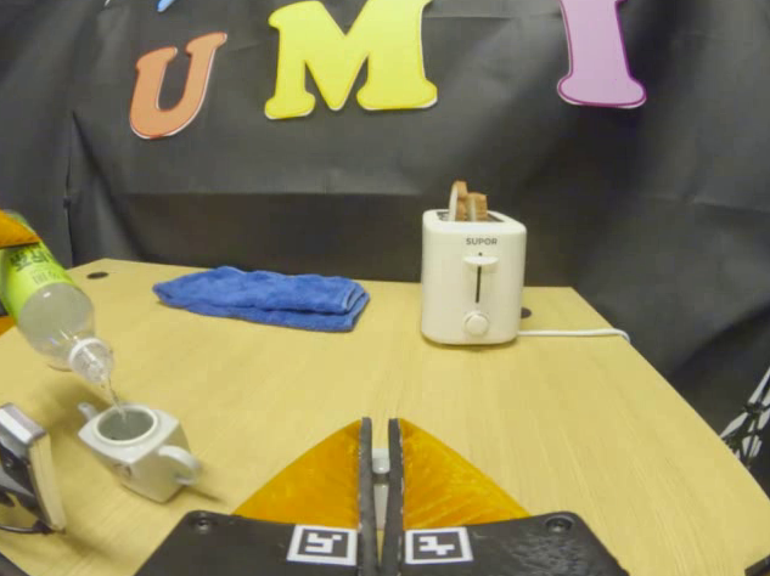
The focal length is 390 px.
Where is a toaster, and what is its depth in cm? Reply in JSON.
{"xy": [472, 248], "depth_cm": 43.5}
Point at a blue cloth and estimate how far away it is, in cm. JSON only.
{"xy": [267, 297], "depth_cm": 58.1}
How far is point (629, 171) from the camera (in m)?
0.555
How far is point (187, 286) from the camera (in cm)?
61.6
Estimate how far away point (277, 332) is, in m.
0.512
